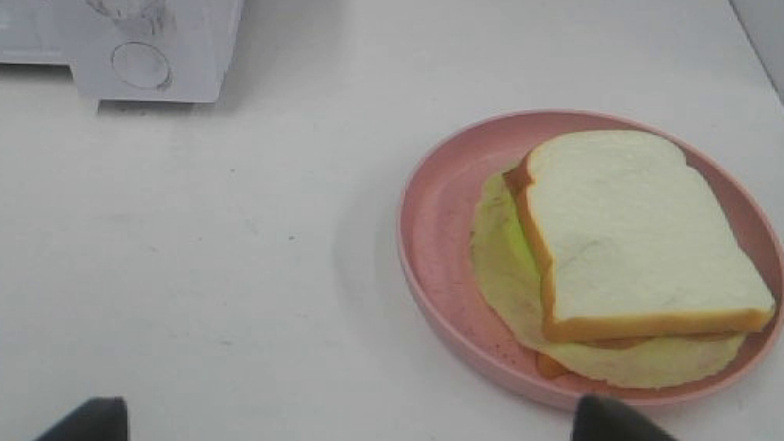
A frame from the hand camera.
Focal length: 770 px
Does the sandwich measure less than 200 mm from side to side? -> yes
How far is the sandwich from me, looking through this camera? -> around 388 mm
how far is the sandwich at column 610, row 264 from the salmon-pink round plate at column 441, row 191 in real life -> around 121 mm
